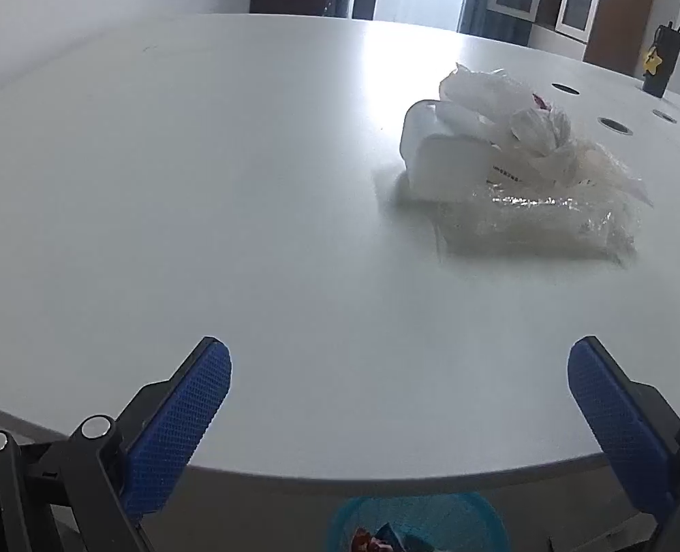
Let me know the depth of pixel x=191, y=79. (Unit: cm) Format: JSON Answer: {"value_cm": 49}
Check which of pixel x=120, y=288 and pixel x=566, y=3 is farther from the camera. Format: JSON Answer: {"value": "pixel x=566, y=3"}
Based on this photo, what's the distance between pixel x=191, y=79 and pixel x=120, y=288? (Unit: cm) Format: JSON Answer: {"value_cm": 39}
What distance is pixel x=298, y=420 from the camera at? (Unit: cm) Format: JSON Answer: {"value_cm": 17}
